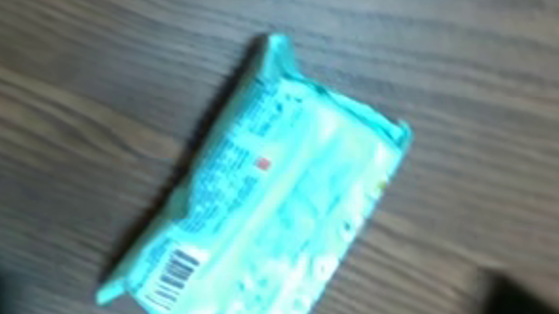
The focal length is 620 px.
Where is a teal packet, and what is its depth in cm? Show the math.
Pixel: (236, 255)
Opposite edges: (190, 169), (336, 266)
Size in the image = sqrt((336 - 190)^2 + (266 - 169)^2) = 175 px
Real size ≈ 7.0 cm
Depth = focal length * real size / size in the image = 620 * 7.0 / 175 = 24.8 cm
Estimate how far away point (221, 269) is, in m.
0.245
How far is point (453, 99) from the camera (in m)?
0.280
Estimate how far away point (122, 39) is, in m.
0.255
